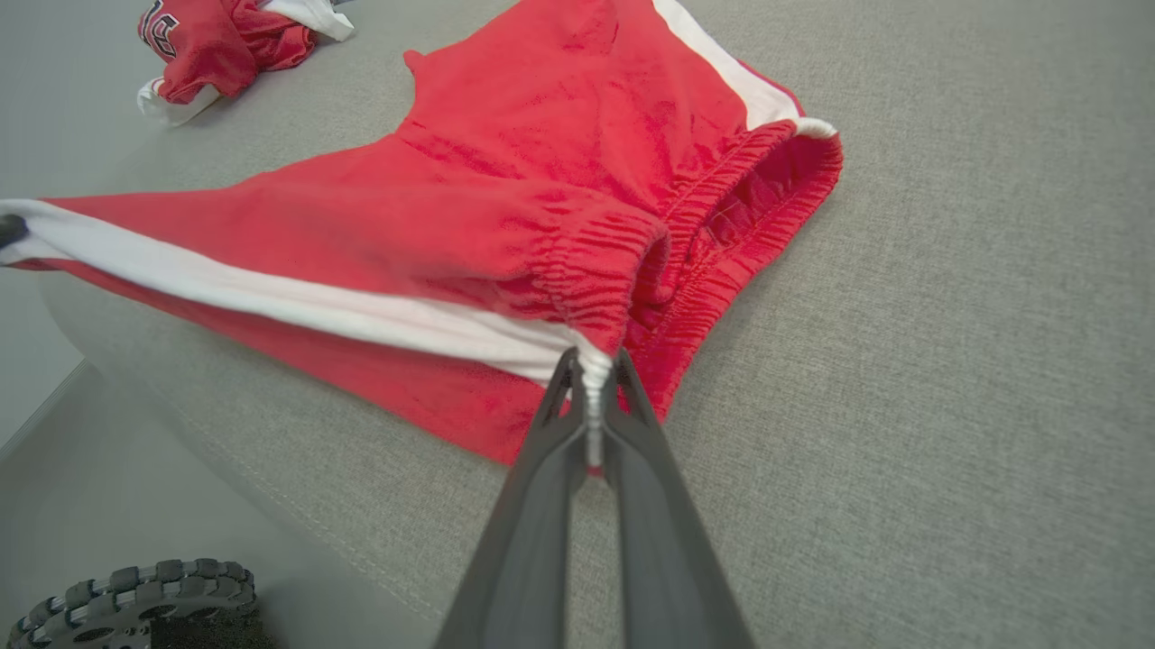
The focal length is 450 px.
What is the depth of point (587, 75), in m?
0.258
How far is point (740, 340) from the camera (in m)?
0.176
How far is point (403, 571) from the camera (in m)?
0.185
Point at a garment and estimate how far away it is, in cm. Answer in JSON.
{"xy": [599, 174], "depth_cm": 20.7}
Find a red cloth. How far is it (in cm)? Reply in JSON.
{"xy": [218, 39], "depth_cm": 38.1}
